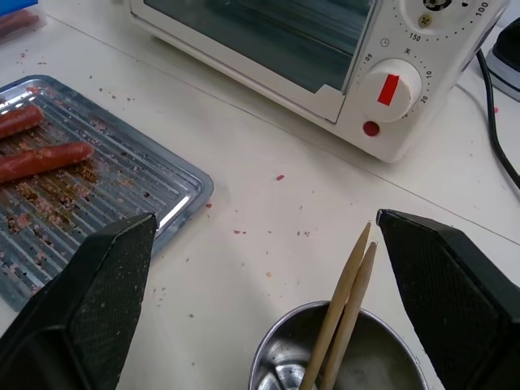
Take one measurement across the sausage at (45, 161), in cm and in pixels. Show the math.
Actual size ≈ 1.7 cm
Endpoints: (42, 148), (48, 170)
Size in the image = √((48 - 42)² + (170 - 148)²) = 23 px
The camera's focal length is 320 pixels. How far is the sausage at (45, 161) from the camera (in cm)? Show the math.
Depth = focal length × actual size / size in the image = 320 × 1.7 / 23 = 23.7 cm
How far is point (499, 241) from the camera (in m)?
0.251
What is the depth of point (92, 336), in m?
0.061
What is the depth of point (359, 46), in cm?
22.6
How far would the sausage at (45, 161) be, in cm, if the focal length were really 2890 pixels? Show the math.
Depth = focal length × actual size / size in the image = 2890 × 1.7 / 23 = 213.6 cm
